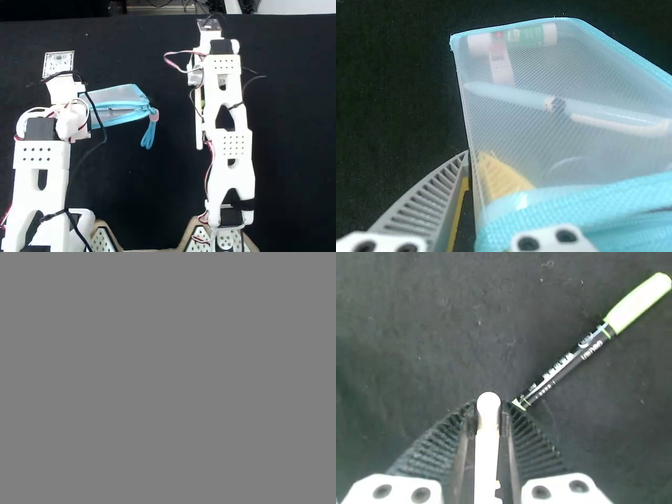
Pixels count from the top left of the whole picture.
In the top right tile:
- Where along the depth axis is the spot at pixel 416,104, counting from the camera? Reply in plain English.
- About 0.222 m from the camera.
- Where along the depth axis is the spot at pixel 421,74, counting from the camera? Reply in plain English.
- About 0.220 m from the camera.
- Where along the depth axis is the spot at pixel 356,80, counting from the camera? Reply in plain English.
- About 0.217 m from the camera.
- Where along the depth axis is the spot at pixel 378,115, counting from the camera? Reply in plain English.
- About 0.219 m from the camera.
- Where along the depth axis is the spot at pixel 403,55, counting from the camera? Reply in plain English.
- About 0.219 m from the camera.
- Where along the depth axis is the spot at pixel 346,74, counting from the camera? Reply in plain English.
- About 0.216 m from the camera.
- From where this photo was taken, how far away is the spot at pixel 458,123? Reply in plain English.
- The camera is 0.225 m from the spot at pixel 458,123.
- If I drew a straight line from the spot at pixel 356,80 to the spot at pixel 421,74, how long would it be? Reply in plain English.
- It comes to 0.058 m.
